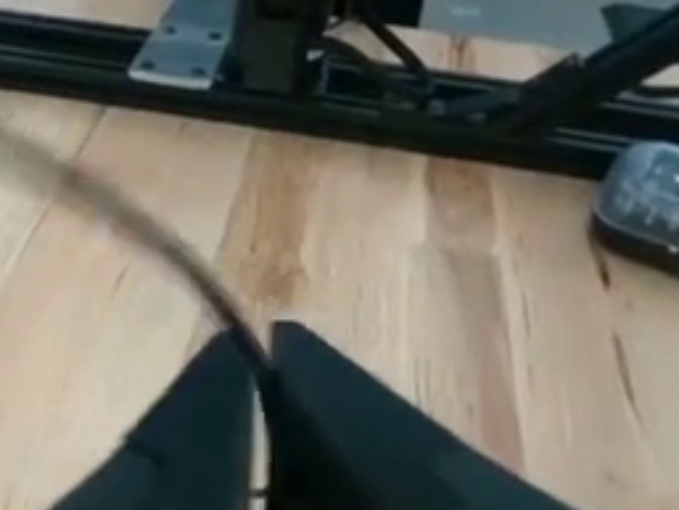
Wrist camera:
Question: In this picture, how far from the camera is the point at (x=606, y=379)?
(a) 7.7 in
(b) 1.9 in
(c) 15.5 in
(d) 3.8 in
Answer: c

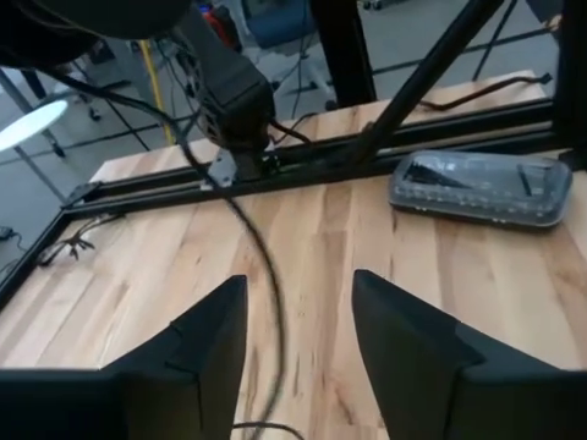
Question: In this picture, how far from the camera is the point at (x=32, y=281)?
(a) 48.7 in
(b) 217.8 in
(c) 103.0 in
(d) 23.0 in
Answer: d

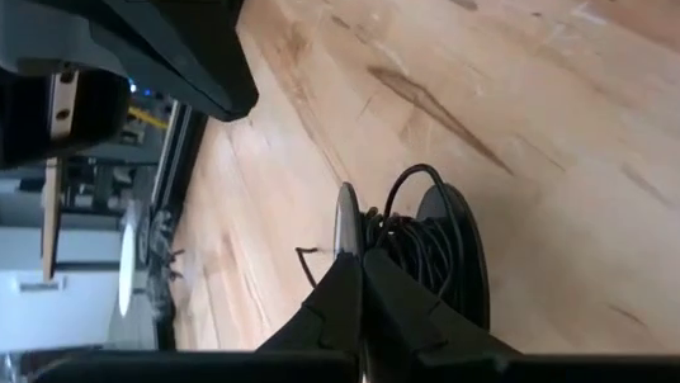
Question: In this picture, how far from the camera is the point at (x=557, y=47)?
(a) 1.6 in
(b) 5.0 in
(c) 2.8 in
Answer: b

